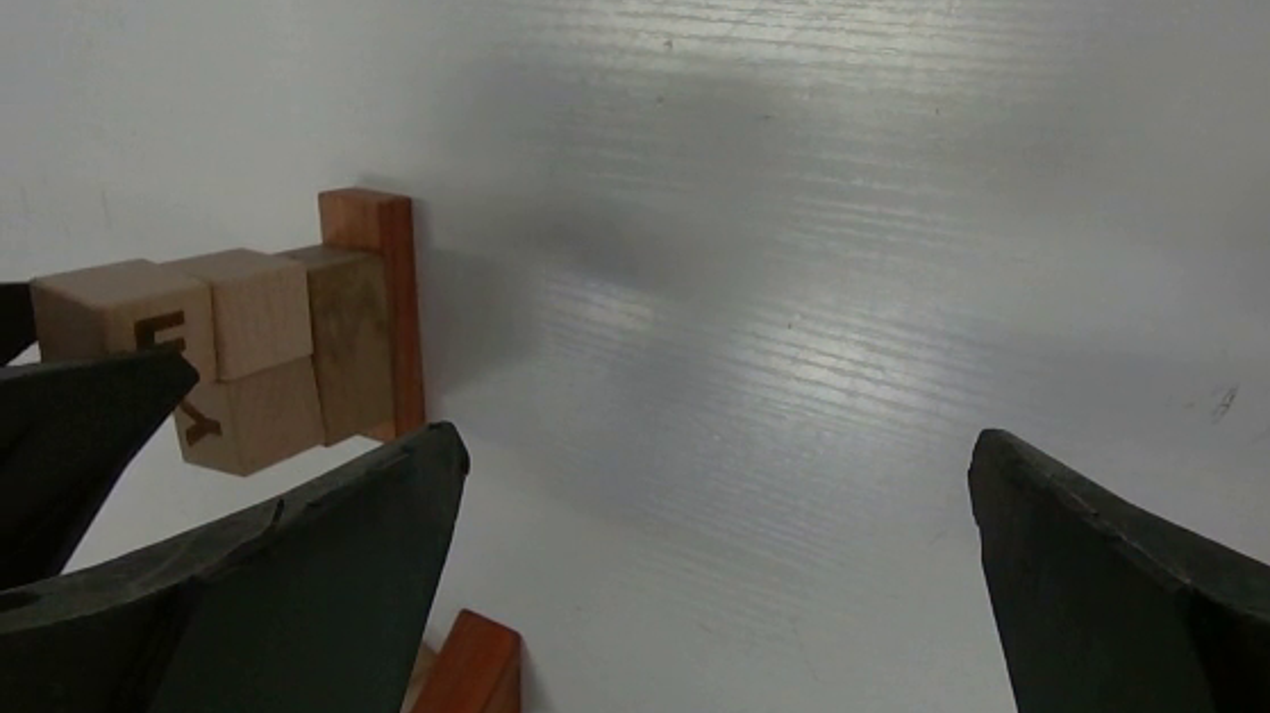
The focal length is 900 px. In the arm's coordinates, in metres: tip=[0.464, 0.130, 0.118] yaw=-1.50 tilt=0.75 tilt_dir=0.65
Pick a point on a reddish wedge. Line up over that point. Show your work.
Reddish wedge: pixel (462, 698)
Spot straight below the gripper: (903, 315)
Gap right in the image ≈ -0.155 m
Gap up in the image ≈ -0.160 m
Image right, in the arm's axes = (cos(yaw), sin(yaw)) = (cos(-1.50), sin(-1.50)) = (0.071, -0.997)
Image up, in the arm's axes = (-sin(yaw), cos(yaw)) = (0.997, 0.071)
Move = gap right × image right + gap up × image up = -0.155 × (0.071, -0.997) + (-0.160) × (0.997, 0.071) = (-0.171, 0.143) m
Target = tip + move = (0.464, 0.130) + (-0.171, 0.143) = (0.293, 0.273) m
Length of the move = √((-0.171)² + 0.143²) = 0.223 m
Lined up already (within 0.02 m)? 0.223 ≥ 0.02, so no
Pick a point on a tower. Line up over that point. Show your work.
Tower: pixel (251, 353)
Spot straight below the gripper: (903, 315)
Gap right in the image ≈ -0.173 m
Gap up in the image ≈ -0.017 m
Image right, in the arm's axes = (cos(yaw), sin(yaw)) = (cos(-1.50), sin(-1.50)) = (0.071, -0.997)
Image up, in the arm's axes = (-sin(yaw), cos(yaw)) = (0.997, 0.071)
Move = gap right × image right + gap up × image up = -0.173 × (0.071, -0.997) + (-0.017) × (0.997, 0.071) = (-0.029, 0.171) m
Target = tip + move = (0.464, 0.130) + (-0.029, 0.171) = (0.435, 0.301) m
Length of the move = √((-0.029)² + 0.171²) = 0.173 m
Lined up already (within 0.02 m)? 0.173 ≥ 0.02, so no
